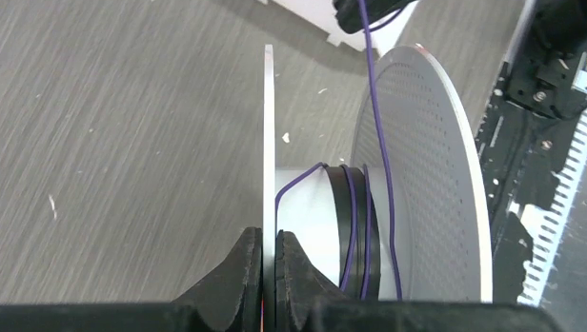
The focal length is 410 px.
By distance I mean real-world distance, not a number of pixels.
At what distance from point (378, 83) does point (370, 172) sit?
0.050 meters

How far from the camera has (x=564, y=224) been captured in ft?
1.522

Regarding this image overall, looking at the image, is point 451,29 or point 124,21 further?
point 451,29

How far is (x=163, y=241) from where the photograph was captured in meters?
0.399

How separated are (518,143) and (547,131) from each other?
3.9cm

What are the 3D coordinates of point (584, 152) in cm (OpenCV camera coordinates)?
(33.0, -1.5, 48.1)

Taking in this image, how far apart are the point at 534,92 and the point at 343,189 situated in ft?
1.277

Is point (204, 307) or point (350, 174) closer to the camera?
point (204, 307)

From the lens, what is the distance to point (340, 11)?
172mm

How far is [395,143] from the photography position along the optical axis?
7.72 inches

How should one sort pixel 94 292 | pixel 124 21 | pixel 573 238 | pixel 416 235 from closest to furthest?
pixel 416 235 < pixel 94 292 < pixel 124 21 < pixel 573 238

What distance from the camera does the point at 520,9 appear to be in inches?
19.65

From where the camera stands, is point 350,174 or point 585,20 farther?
point 585,20

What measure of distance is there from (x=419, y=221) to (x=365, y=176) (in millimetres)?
36

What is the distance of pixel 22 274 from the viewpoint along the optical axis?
0.374 metres

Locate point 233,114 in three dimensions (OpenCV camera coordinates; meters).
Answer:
(-0.063, -0.053, 0.430)

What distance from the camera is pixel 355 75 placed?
0.456 m

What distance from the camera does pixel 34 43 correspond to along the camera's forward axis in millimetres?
409

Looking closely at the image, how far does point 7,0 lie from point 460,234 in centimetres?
48.4

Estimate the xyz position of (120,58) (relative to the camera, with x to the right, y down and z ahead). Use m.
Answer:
(-0.179, -0.111, 0.421)

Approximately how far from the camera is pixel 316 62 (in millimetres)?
452

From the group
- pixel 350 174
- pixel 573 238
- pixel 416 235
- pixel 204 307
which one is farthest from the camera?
pixel 573 238

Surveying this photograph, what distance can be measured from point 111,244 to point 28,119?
15.1 centimetres
